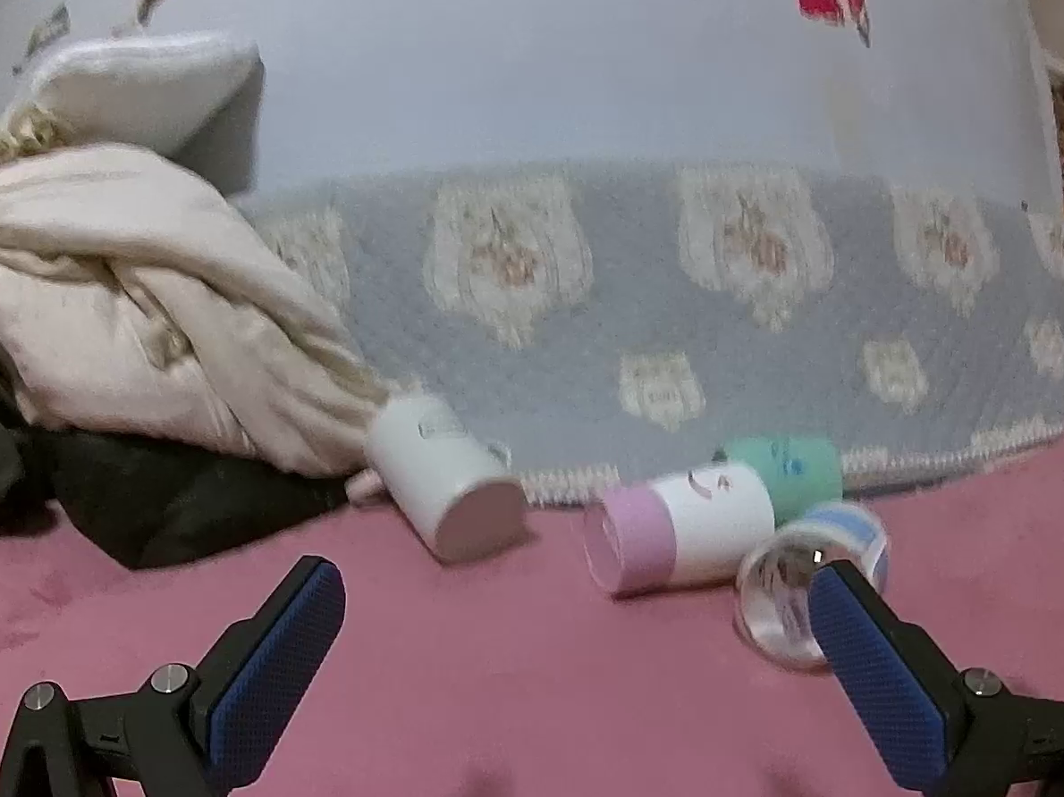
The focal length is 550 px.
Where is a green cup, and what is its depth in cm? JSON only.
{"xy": [800, 473], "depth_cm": 37.9}
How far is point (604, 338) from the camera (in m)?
0.59
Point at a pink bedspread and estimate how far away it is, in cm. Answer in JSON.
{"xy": [518, 767], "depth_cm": 18.2}
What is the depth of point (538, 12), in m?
0.63
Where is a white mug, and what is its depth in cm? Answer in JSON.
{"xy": [463, 500], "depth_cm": 33.2}
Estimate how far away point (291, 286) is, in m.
0.41
